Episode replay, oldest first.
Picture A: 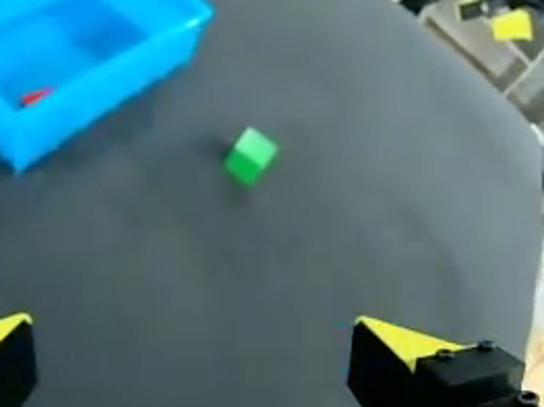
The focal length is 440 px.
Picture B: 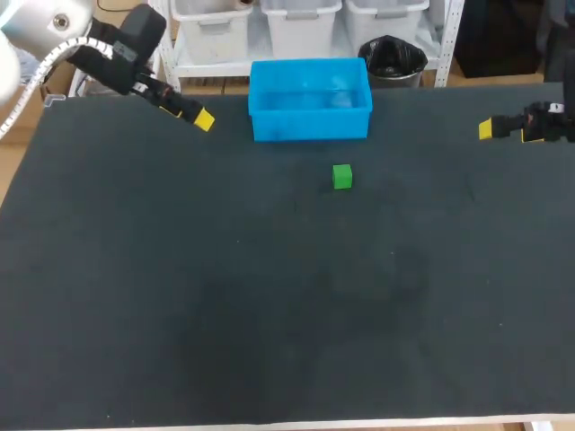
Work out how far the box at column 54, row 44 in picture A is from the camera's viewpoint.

14.2 inches

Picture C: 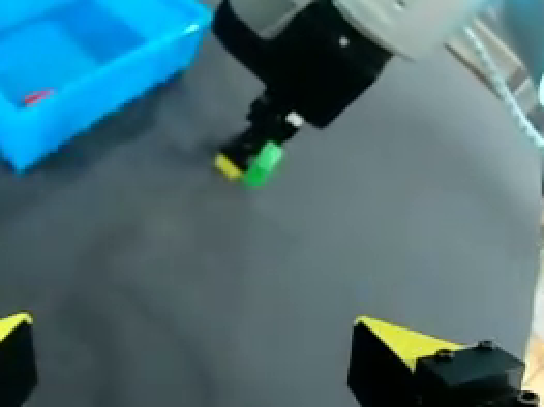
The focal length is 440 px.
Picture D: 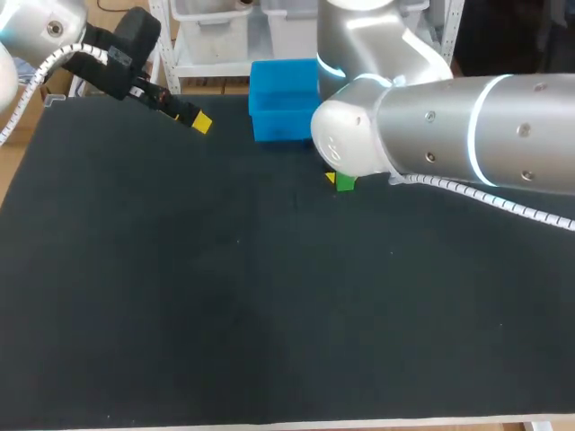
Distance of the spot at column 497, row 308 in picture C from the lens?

18.4 inches

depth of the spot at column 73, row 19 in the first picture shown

15.2 inches

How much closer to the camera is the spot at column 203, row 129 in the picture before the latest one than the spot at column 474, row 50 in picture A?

93.2 inches

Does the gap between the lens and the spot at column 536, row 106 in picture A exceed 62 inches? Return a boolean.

true

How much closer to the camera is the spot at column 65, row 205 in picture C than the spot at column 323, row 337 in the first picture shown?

1.8 inches

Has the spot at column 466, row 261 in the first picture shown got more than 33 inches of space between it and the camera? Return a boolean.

false

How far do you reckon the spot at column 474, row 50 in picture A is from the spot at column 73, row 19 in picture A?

120.0 inches

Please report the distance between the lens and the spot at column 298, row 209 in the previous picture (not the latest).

15.9 inches

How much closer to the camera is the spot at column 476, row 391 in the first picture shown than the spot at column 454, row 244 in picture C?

16.1 inches

